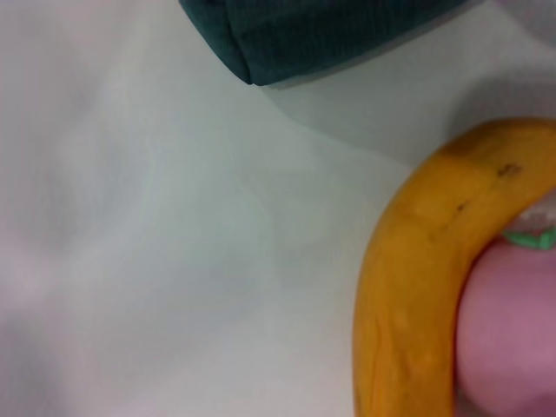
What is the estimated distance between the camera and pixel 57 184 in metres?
0.24

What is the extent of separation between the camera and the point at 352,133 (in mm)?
209

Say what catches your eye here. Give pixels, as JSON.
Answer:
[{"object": "banana", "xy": [408, 287]}]

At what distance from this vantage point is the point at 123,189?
230mm

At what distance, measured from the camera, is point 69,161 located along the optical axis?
0.23 metres

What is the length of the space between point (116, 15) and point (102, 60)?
21mm

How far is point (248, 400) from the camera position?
0.22m

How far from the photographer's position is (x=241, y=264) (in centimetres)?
22.1

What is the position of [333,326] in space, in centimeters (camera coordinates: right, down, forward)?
(2.0, 4.7, 21.3)

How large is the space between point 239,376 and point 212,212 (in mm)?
70

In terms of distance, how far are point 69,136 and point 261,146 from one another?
0.09 meters

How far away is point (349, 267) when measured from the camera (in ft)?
0.69

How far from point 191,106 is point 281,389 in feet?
0.41

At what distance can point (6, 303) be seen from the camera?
247mm

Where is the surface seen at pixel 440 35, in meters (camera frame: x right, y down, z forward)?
(0.059, -0.066, 0.200)
